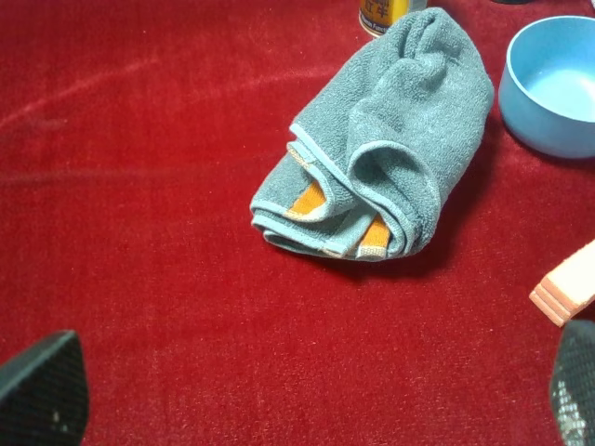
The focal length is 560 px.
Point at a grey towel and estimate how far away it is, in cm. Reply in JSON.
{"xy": [381, 139], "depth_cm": 34.9}
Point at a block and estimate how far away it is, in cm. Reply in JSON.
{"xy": [567, 283], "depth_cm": 35.4}
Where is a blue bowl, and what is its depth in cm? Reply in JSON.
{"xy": [553, 84], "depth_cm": 48.5}
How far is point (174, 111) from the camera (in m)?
0.483
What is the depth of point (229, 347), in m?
0.372
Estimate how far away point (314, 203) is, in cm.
37.6
